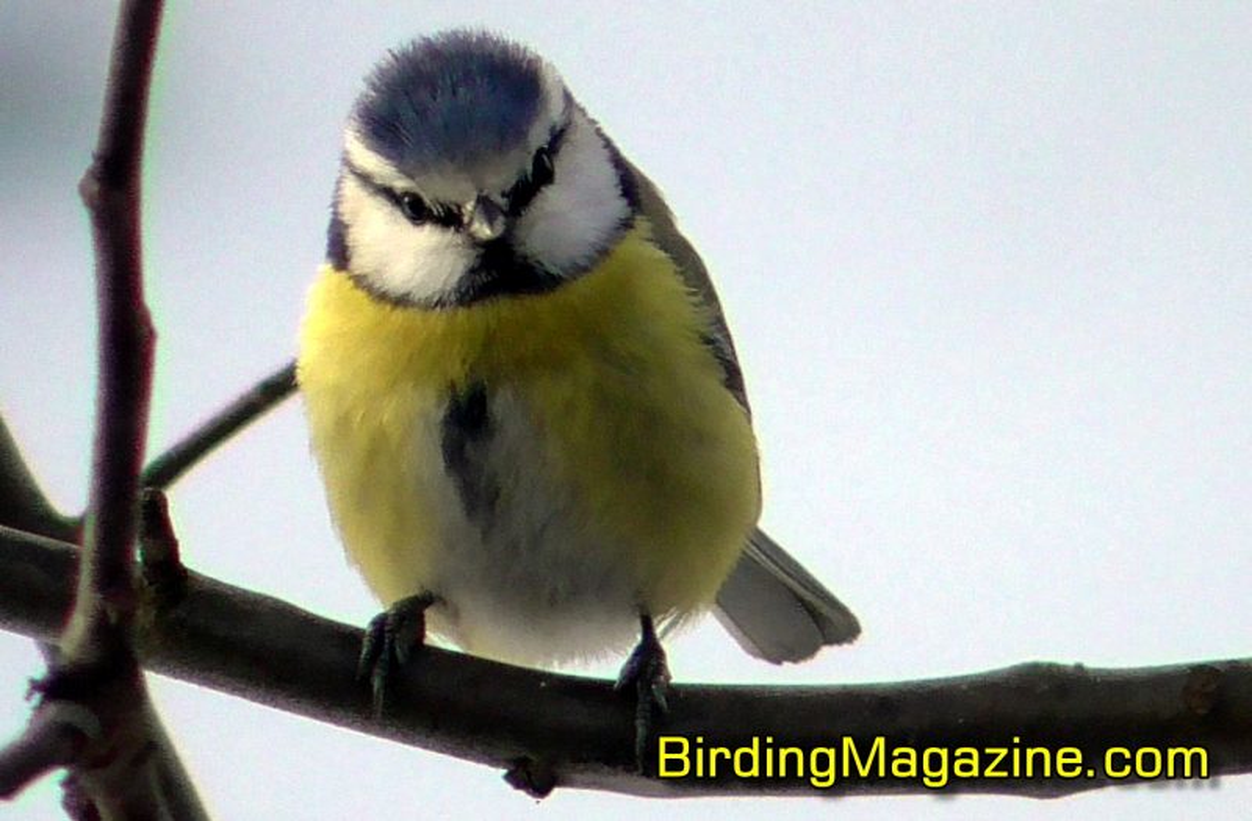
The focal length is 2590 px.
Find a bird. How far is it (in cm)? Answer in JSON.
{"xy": [529, 385], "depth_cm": 30.9}
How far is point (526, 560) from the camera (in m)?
0.321
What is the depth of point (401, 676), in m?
0.282
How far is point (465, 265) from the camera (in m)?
0.314
